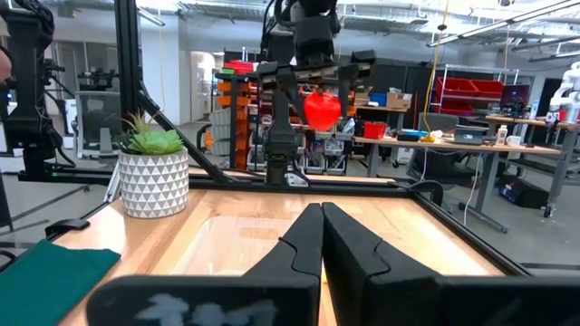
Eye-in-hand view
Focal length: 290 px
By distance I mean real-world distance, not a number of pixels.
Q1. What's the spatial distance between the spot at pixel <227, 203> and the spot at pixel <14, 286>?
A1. 0.39 m

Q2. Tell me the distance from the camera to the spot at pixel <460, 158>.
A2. 3.26 m

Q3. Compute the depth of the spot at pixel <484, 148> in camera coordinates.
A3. 2.51 m

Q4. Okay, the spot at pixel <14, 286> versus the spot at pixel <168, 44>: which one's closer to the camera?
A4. the spot at pixel <14, 286>

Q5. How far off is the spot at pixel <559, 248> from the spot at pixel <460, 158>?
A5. 1.17 m

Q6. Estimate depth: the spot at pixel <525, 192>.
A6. 3.43 m

